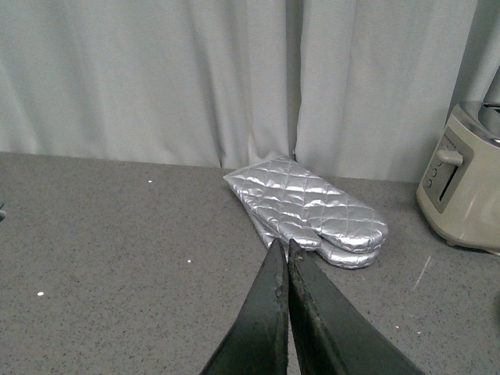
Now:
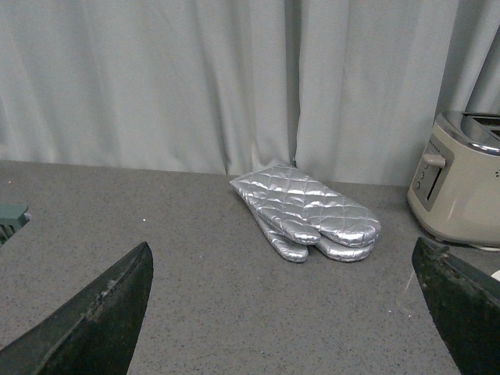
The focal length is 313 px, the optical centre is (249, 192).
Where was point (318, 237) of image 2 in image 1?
[318, 242]
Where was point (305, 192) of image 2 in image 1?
[305, 189]
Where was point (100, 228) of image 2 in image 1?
[81, 228]
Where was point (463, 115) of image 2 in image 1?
[483, 106]
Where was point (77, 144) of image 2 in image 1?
[60, 134]
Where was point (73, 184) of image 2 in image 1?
[54, 178]
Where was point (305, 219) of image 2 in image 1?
[304, 220]
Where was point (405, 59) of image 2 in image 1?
[420, 42]
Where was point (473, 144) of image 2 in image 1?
[496, 140]
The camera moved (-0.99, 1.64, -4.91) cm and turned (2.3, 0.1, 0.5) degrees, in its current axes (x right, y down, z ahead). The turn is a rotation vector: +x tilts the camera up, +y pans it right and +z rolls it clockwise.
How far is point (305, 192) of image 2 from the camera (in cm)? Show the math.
Match in image 1: (305, 189)
Lens distortion: small
Without the rotation = (305, 189) rotated by (-2.3, -0.1, -0.5) degrees = (304, 201)
Disparity in y = 201 - 192 = 9 px, too small to triangulate
Depth ≈ 59.1 cm
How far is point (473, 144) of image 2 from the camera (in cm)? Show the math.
Match in image 1: (496, 140)
Lens distortion: small
Without the rotation = (496, 140) rotated by (-2.3, -0.1, -0.5) degrees = (493, 151)
Disparity in x = 493 - 473 = 20 px
Pixels from centre = 493 - 249 = 244 px
Depth = (focal length × move right - pixels from centre × move ahead) / disparity = (313 × (-0.99) - 244 × (-4.91)) / 20 = (-309.87 - (-1198.04)) / 20 = 888.17 / 20 = 44.4 cm
